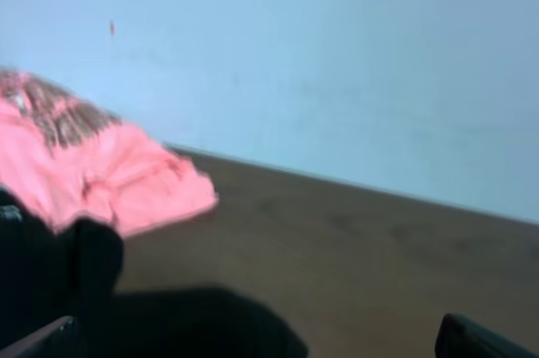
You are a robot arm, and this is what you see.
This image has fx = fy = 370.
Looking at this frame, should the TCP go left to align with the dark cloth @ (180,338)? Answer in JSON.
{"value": true}
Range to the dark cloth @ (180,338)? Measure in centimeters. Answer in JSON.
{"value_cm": 32.2}
